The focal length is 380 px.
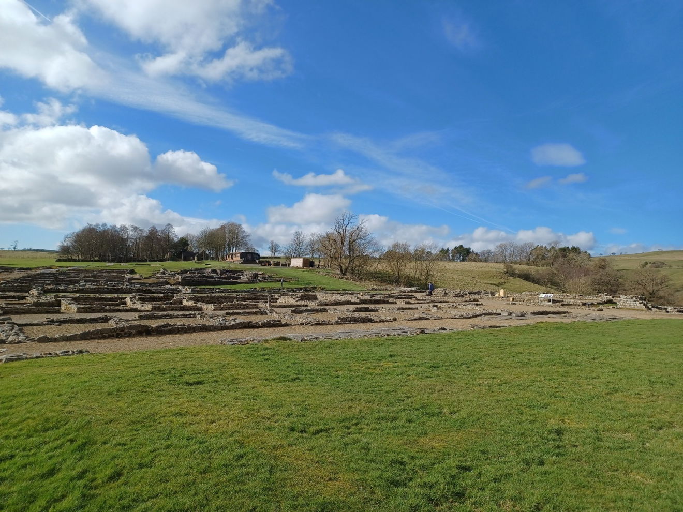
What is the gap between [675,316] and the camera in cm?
2939

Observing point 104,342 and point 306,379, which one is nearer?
point 306,379

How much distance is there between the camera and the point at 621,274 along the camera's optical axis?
67.6 meters

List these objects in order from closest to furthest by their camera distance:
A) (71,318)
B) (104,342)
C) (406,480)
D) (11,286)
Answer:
(406,480), (104,342), (71,318), (11,286)

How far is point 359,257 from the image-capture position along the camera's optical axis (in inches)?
2697

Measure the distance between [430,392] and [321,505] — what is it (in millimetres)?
4282

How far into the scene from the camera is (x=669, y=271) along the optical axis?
77.0m

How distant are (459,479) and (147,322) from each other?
16993 millimetres

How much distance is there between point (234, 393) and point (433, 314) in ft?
62.2

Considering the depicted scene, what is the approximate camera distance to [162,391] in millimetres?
7090

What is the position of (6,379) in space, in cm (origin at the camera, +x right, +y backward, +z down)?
(-677, -762, 250)

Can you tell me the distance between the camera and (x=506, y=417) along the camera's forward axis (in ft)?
21.9

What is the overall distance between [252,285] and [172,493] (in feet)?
125

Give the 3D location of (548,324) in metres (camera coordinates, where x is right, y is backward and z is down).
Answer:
(10.84, -19.69, 3.56)

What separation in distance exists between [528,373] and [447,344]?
356 centimetres

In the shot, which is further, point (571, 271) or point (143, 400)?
point (571, 271)

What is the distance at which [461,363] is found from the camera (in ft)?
34.0

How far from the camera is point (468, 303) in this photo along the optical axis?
108ft

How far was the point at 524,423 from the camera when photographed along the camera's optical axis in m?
6.45

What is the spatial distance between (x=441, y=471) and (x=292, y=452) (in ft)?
6.42

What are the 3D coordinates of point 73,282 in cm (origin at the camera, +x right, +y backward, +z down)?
(-2607, -3656, 254)

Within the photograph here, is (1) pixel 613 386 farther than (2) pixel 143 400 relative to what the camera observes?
Yes

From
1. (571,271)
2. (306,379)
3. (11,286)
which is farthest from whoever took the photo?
(571,271)
